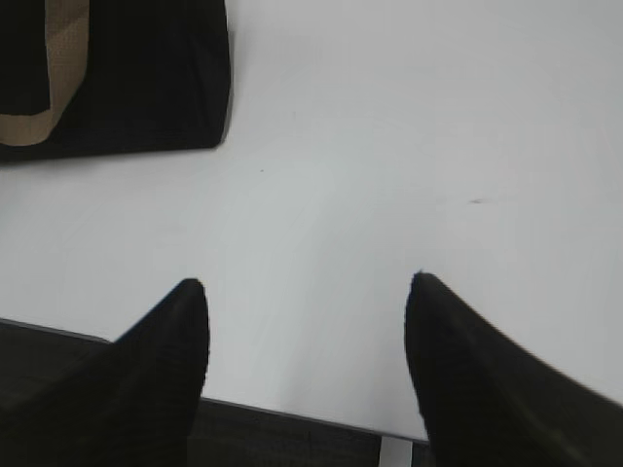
Point x=318, y=98 vs the bag located at x=146, y=78, which is nearer the lens?

The bag located at x=146, y=78.

Could you estimate how far point x=162, y=21 is from the camera? Roughly is fine.

323 millimetres.

Measure how far point x=162, y=21 and point x=318, y=98 are from each other. Roughly is fine.

149 millimetres.

Depth reading at point x=545, y=211? Roughly is fine.

366 millimetres.

closer to camera: point x=18, y=92 or point x=512, y=442?

Point x=512, y=442.

